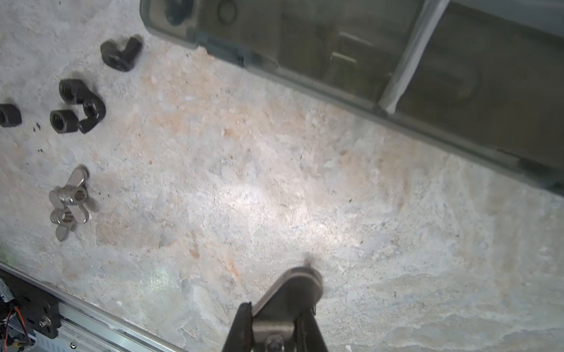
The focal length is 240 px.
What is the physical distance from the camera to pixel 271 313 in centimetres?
10.0

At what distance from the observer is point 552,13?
11.5 cm

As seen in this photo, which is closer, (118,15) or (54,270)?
(118,15)

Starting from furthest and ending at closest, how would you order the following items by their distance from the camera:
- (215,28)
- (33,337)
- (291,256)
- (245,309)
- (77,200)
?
(33,337), (77,200), (291,256), (215,28), (245,309)

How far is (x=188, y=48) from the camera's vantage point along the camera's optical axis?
18.7 cm

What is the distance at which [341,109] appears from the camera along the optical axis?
0.559ft

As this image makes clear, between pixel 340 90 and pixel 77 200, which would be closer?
pixel 340 90

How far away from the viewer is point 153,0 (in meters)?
0.142

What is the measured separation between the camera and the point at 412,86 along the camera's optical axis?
6.07 inches

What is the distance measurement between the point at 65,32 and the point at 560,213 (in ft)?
1.306

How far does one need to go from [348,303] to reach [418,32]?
197 mm

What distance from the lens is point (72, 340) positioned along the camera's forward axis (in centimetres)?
33.4

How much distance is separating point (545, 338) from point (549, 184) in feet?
0.448

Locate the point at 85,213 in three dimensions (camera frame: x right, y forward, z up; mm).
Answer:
(-210, 250, -37)

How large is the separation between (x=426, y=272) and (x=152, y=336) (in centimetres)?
31.9

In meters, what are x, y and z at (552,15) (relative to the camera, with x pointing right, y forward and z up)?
(0.126, 0.117, 0.070)

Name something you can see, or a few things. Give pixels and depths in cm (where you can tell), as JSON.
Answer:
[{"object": "silver wing nut", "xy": [295, 289]}, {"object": "organizer box", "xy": [315, 73], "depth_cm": 16.7}, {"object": "tabletop", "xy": [279, 191], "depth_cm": 19.9}]

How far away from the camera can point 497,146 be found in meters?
0.151
